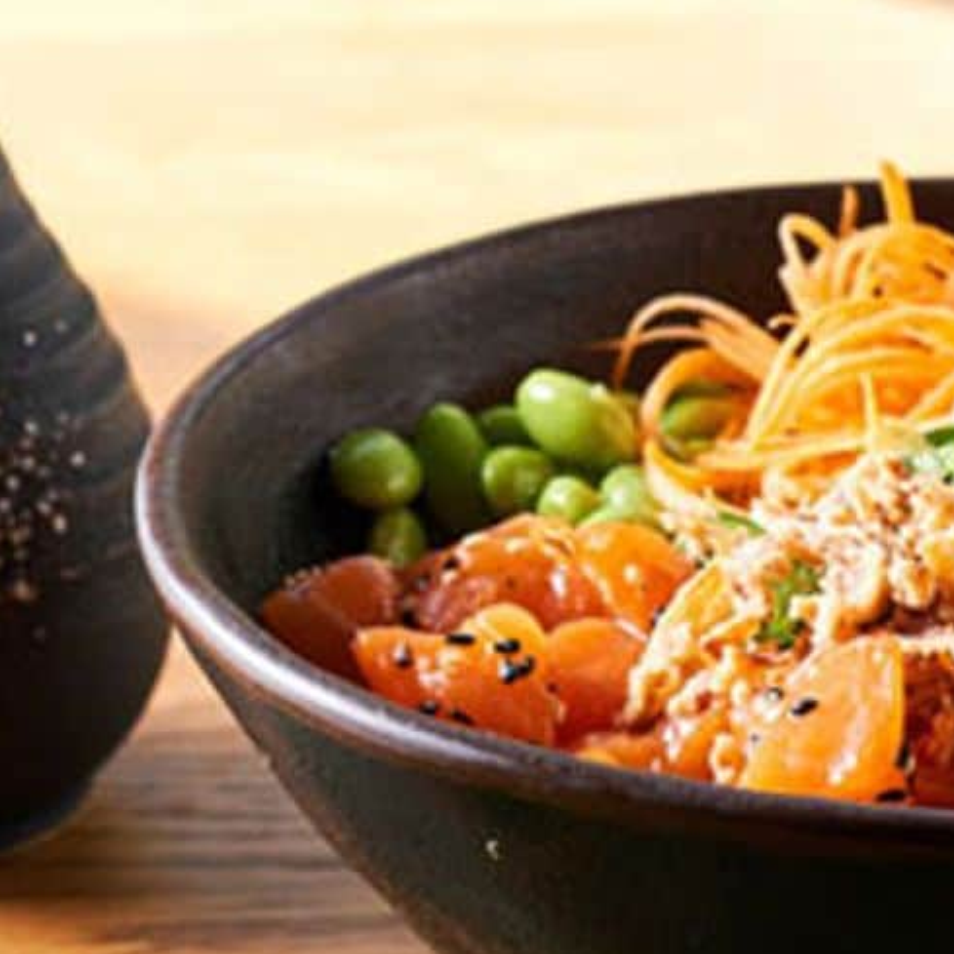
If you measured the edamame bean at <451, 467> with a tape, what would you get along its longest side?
It measures roughly 0.7 inches.

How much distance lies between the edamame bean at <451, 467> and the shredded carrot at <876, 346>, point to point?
It comes to 2.2 inches.

